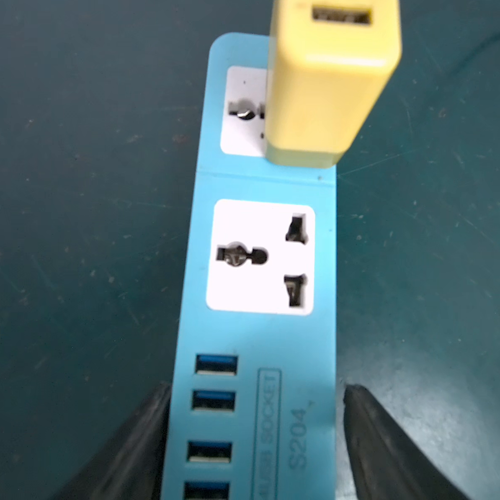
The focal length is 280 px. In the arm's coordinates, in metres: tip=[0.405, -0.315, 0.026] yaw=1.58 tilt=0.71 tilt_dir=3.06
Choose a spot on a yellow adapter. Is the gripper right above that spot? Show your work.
Yellow adapter: pixel (328, 84)
Going straight down, the gripper lands at: (262, 402)
Error right in the image ~ 0.012 m
Error up in the image ~ 0.074 m
Image right, in the arm's axes = (cos(yaw), sin(yaw)) = (cos(1.58), sin(1.58)) = (-0.009, 1.000)
Image up, in the arm's axes = (-sin(yaw), cos(yaw)) = (-1.000, -0.009)
Move = error right * image right + error up * image up = 0.012 * (-0.009, 1.000) + 0.074 * (-1.000, -0.009) = (-0.074, 0.011) m
Goal = tip + move = (0.405, -0.315) + (-0.074, 0.011) = (0.331, -0.304) m
Length of the move = sqrt((-0.074)**2 + 0.011**2) = 0.075 m
Lined up (within 0.02 m)? 0.075 >= 0.02, so no
